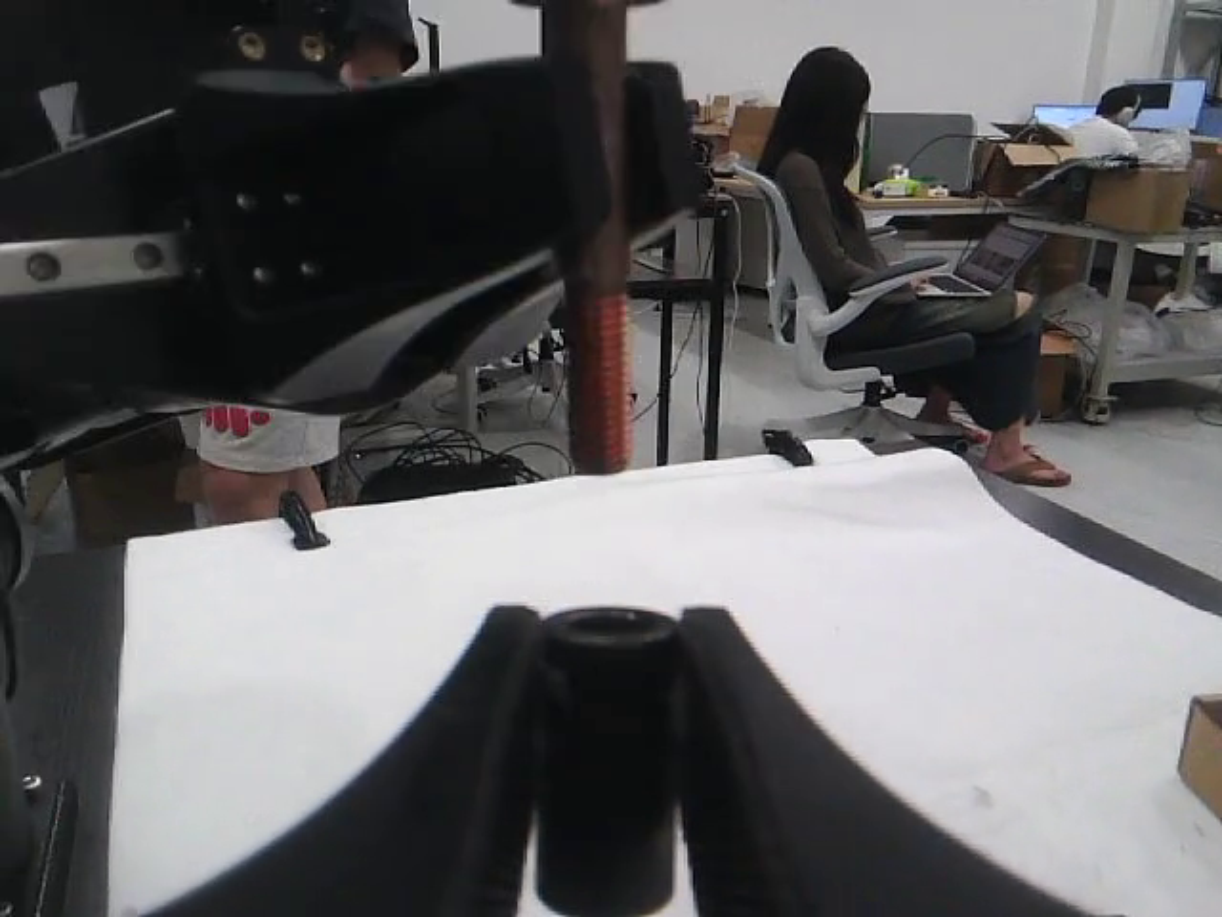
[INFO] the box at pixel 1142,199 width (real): 0.21 meters
